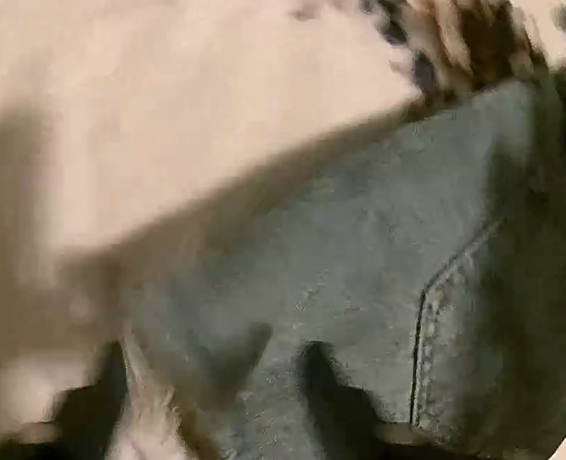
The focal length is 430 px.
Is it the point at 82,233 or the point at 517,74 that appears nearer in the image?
the point at 82,233

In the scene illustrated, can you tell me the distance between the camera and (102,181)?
0.851 ft

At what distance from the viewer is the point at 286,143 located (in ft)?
0.980

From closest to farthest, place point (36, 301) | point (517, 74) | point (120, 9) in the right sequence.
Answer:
point (36, 301) → point (120, 9) → point (517, 74)

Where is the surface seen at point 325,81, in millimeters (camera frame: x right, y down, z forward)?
(35, -114, 318)

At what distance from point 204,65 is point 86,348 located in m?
0.210

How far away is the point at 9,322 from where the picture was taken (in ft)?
0.741

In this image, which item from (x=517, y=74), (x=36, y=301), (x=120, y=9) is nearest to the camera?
(x=36, y=301)

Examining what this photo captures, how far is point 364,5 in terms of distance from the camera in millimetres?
345

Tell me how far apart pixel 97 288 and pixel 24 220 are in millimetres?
66

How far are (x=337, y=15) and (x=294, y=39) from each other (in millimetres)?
54

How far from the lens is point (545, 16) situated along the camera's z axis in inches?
18.71

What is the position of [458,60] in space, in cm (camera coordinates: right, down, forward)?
(17.7, -16.3, 37.6)

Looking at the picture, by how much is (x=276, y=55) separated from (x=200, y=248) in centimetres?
15.6

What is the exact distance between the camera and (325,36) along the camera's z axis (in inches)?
12.76

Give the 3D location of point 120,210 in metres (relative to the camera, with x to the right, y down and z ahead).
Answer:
(-0.103, -0.013, 0.261)

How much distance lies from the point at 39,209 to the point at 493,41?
0.468 meters

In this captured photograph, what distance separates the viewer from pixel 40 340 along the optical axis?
9.12 inches

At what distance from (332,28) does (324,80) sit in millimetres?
54

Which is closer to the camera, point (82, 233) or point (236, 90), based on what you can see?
point (82, 233)

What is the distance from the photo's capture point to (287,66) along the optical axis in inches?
12.13

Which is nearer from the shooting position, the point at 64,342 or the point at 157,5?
the point at 64,342

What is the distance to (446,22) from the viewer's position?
1.241ft
